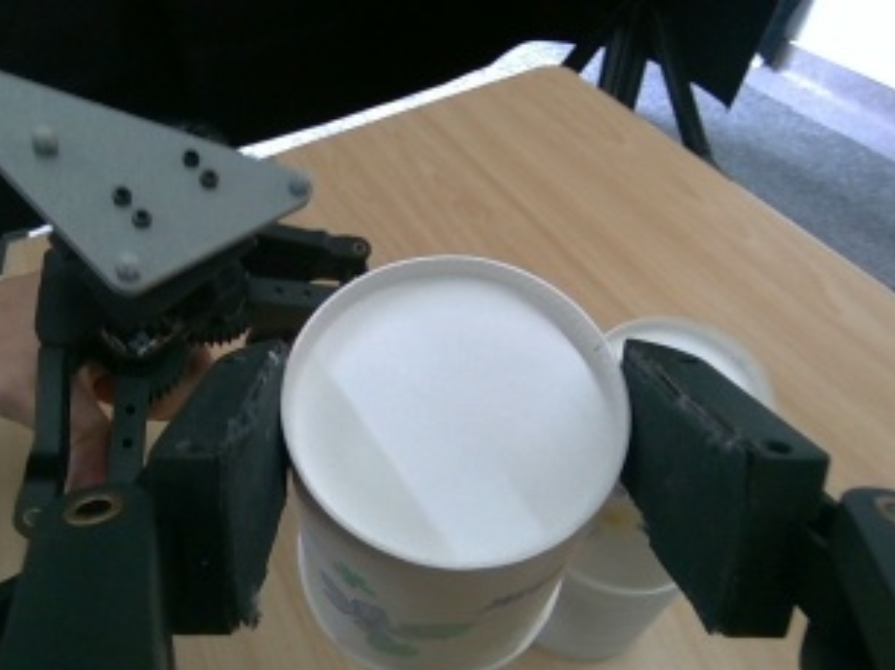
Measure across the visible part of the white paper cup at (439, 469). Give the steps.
Physical size ≈ 4.4 cm
Edges: (296, 469), (618, 469)
Size in pixels = 618 − 296 = 322 px
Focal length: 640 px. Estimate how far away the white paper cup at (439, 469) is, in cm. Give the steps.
Distance = focal length × physical size / size in pixels = 640 × 4.4 / 322 = 8.7 cm
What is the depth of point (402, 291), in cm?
10.4
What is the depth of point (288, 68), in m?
1.281
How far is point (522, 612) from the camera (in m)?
0.098
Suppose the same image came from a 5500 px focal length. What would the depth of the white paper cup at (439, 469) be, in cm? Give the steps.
Distance = focal length × physical size / size in pixels = 5500 × 4.4 / 322 = 75.2 cm
